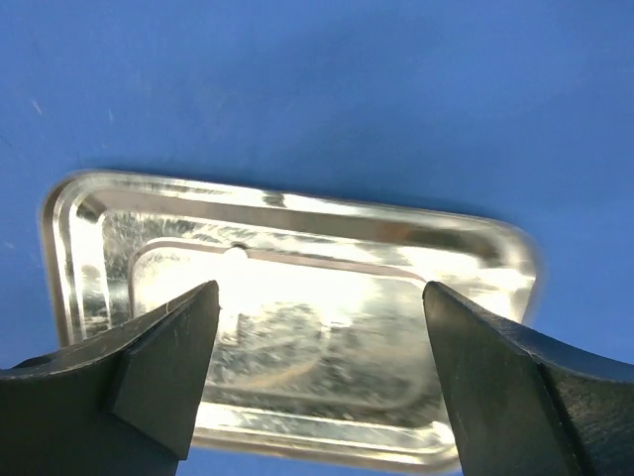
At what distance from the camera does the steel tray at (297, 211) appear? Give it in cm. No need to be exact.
19 cm
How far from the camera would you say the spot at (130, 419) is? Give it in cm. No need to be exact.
8 cm
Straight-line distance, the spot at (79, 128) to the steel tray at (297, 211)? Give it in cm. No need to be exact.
11 cm
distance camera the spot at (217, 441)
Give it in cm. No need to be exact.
24 cm
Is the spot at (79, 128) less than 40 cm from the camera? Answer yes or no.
Yes
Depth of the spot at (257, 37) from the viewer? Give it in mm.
162 mm
